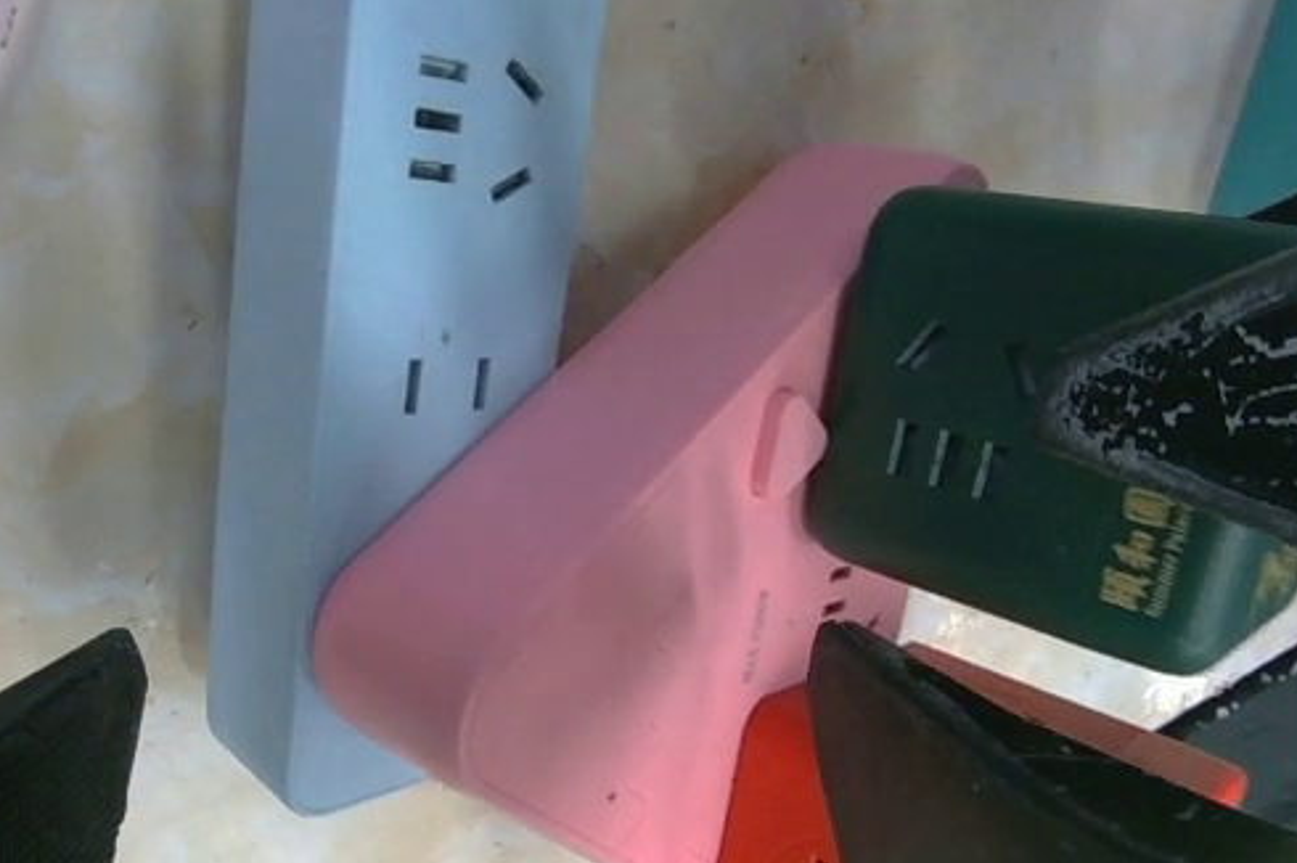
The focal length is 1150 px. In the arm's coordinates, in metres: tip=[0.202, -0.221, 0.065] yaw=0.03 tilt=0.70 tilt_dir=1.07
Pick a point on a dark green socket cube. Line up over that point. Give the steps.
Dark green socket cube: pixel (1004, 276)
Where the gripper would land: (482, 651)
Gap right in the picture ≈ 0.068 m
Gap up in the picture ≈ 0.047 m
Picture right, in the arm's axes = (cos(yaw), sin(yaw)) = (cos(0.03), sin(0.03)) = (1.000, 0.030)
Picture up, in the arm's axes = (-sin(yaw), cos(yaw)) = (-0.030, 1.000)
Move = gap right × picture right + gap up × picture up = 0.068 × (1.000, 0.030) + 0.047 × (-0.030, 1.000) = (0.067, 0.049) m
New position = tip + move = (0.202, -0.221) + (0.067, 0.049) = (0.269, -0.172) m
Distance to move = √(0.067² + 0.049²) = 0.083 m
Lined up before the move (within 0.02 m)? 0.083 ≥ 0.02, so no
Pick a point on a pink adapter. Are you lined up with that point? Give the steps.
Pink adapter: pixel (583, 607)
Where the gripper would land: (482, 651)
Gap right in the picture ≈ 0.012 m
Gap up in the picture ≈ 0.007 m
Picture right, in the arm's axes = (cos(yaw), sin(yaw)) = (cos(0.03), sin(0.03)) = (1.000, 0.030)
Picture up, in the arm's axes = (-sin(yaw), cos(yaw)) = (-0.030, 1.000)
Move = gap right × picture right + gap up × picture up = 0.012 × (1.000, 0.030) + 0.007 × (-0.030, 1.000) = (0.012, 0.007) m
New position = tip + move = (0.202, -0.221) + (0.012, 0.007) = (0.214, -0.214) m
Distance to move = √(0.012² + 0.007²) = 0.014 m
Lined up (within 0.02 m)? 0.014 < 0.02, so yes
